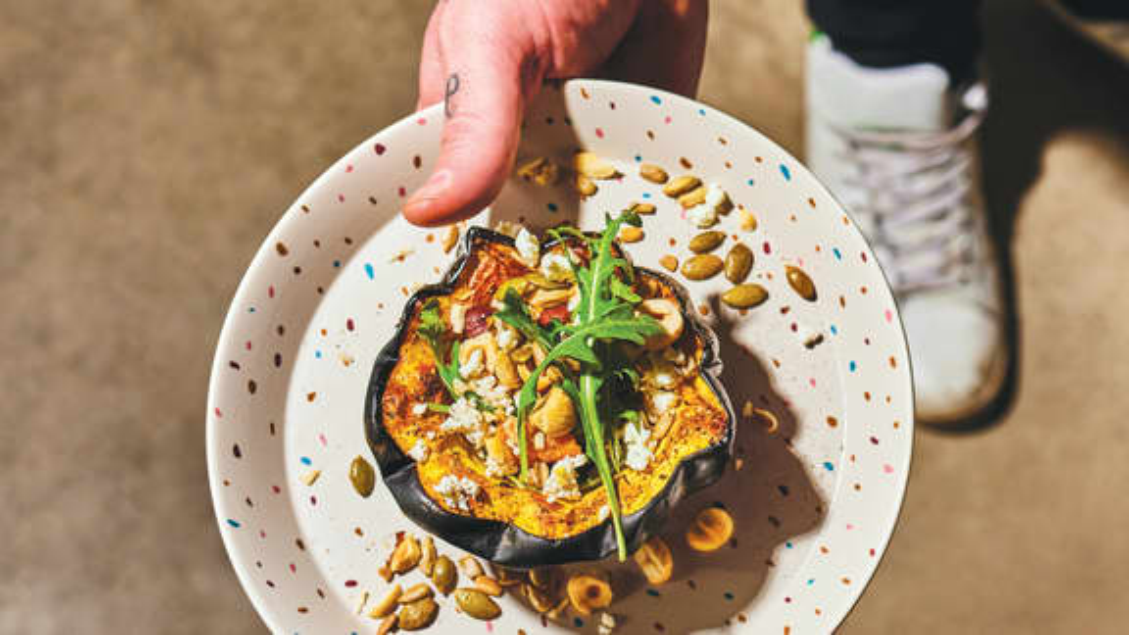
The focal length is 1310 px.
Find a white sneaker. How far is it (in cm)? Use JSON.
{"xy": [918, 214], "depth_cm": 72.9}
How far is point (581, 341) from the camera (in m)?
0.451
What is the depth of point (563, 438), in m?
0.470
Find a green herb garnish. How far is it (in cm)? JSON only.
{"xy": [590, 351], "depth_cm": 45.1}
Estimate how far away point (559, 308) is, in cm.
48.3
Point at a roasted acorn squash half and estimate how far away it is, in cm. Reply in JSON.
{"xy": [541, 410], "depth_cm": 46.3}
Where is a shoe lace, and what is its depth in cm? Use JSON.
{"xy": [916, 196], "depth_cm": 72.7}
